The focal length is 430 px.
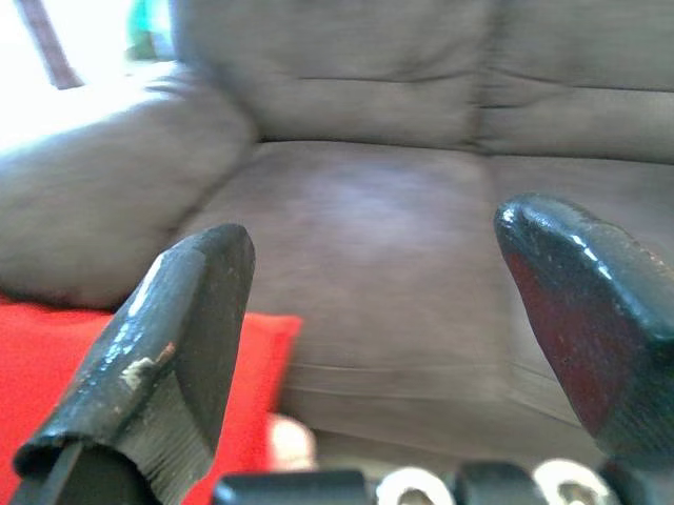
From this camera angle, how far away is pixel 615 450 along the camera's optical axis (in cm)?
6.8

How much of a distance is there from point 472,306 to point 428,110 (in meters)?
0.469

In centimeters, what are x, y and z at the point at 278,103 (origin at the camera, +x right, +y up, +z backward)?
(-11.7, 28.4, -86.9)

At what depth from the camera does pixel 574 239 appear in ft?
0.237

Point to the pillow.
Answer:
(64, 358)

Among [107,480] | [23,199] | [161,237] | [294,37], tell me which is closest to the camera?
[107,480]

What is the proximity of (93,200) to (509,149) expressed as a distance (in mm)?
747

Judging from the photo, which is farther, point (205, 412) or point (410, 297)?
point (410, 297)

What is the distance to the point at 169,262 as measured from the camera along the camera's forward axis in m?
0.071

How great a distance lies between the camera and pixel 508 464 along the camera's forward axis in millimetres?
61

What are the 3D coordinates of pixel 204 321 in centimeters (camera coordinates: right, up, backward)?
(-2.1, -1.3, -6.8)

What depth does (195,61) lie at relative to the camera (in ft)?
2.884

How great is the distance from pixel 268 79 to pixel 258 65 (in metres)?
0.032

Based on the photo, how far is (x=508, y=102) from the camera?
2.769 feet

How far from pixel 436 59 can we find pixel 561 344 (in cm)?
85.8

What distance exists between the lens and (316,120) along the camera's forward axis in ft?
2.852

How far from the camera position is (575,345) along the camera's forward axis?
7.3cm

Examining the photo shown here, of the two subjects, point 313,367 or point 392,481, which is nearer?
point 392,481
